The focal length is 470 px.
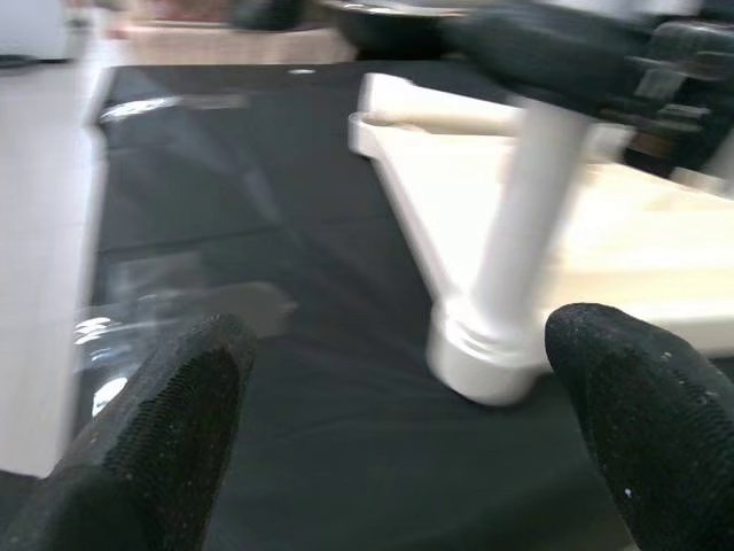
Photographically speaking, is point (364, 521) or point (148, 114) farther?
point (148, 114)

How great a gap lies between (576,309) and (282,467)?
0.165 metres

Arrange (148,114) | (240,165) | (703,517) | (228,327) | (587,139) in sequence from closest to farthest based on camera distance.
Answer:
(703,517) → (228,327) → (587,139) → (240,165) → (148,114)

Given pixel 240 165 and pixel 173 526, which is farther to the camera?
pixel 240 165

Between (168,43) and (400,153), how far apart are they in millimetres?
783

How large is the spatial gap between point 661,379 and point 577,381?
22 millimetres

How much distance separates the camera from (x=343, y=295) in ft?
1.036

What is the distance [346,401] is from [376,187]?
0.247 meters

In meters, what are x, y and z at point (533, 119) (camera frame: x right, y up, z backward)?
(0.062, 0.057, -0.177)

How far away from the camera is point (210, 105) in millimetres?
587

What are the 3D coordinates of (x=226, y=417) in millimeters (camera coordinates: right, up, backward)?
(-26, -26, -82)

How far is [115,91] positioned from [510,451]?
642 millimetres

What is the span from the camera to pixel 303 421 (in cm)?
23.3

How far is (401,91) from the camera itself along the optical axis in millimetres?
465

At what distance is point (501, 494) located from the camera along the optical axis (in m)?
0.211

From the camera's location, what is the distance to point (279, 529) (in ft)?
0.625

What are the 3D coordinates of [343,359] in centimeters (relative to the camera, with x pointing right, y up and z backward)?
(-1.6, -5.1, -26.9)

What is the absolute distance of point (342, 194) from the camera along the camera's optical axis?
42.8 centimetres

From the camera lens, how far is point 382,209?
0.413 metres

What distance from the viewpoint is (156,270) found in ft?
1.059

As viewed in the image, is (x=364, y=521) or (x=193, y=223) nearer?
(x=364, y=521)

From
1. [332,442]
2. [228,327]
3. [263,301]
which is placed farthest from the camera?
[263,301]
